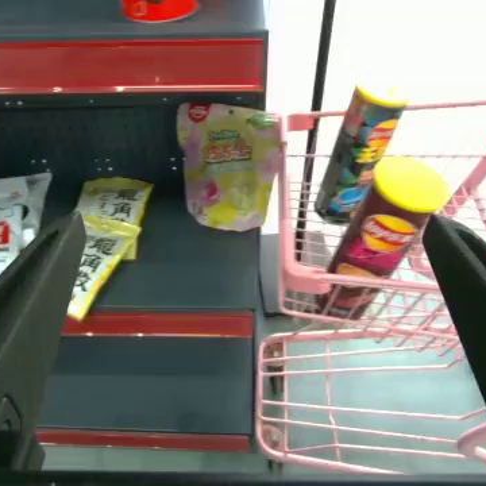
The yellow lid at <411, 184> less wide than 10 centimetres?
Yes
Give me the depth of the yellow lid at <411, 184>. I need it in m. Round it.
0.40
